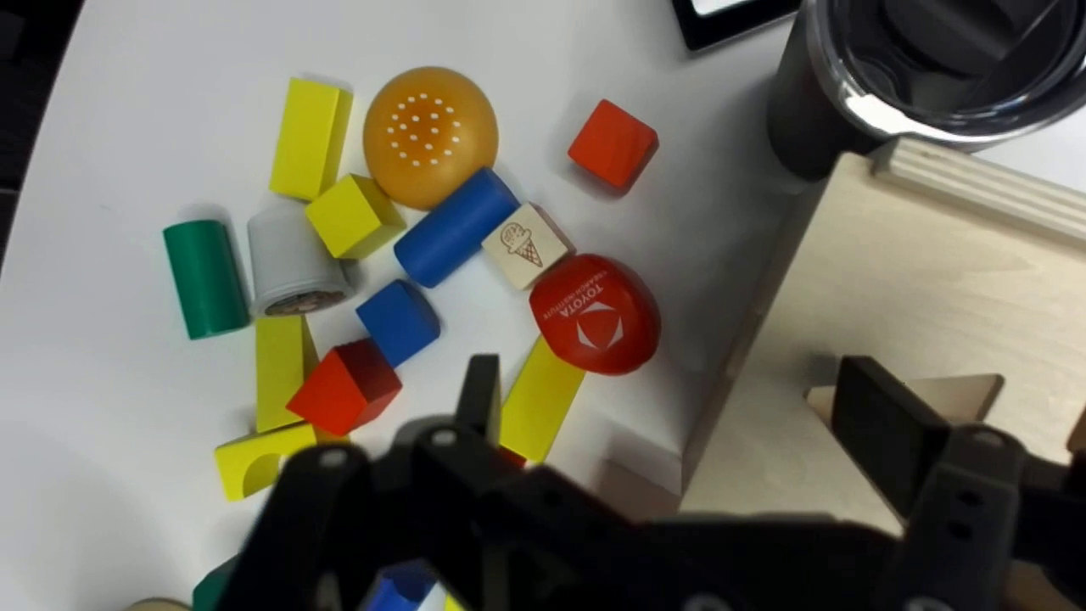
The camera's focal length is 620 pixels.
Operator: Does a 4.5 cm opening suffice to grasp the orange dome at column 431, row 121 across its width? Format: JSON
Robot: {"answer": false}
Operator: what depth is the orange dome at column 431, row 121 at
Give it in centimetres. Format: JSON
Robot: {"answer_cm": 29.3}
